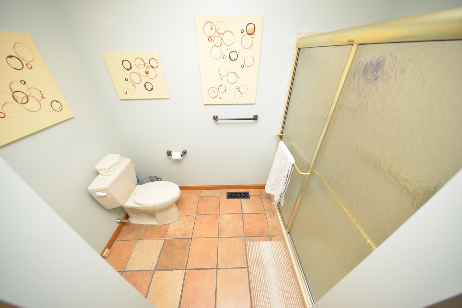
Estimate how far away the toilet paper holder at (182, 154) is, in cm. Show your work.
Edges: (166, 153), (186, 153)
True size ≈ 27.3 cm
Size in the image = 186 − 166 = 20 px
Focal length ≈ 140 px
Distance from the camera = focal length × true size ÷ size in the image = 140 × 27.3 ÷ 20 = 191.1 cm
